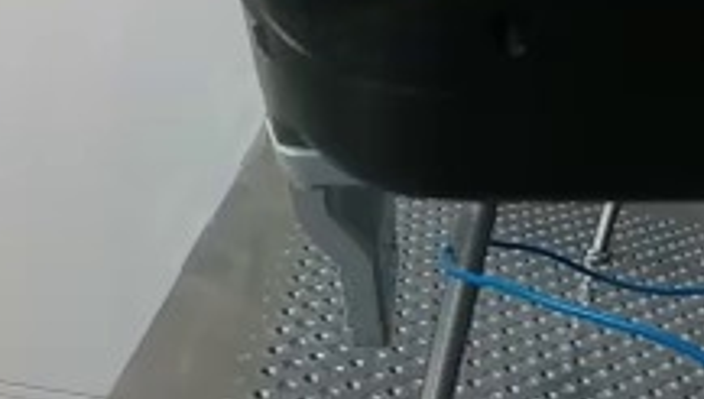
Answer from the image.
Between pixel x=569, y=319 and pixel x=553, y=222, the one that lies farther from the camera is pixel x=553, y=222.
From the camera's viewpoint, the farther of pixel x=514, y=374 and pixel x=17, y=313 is pixel x=17, y=313.
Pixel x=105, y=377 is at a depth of 149 cm.
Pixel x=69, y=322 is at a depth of 146 cm.
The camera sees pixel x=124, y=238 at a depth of 139 cm.
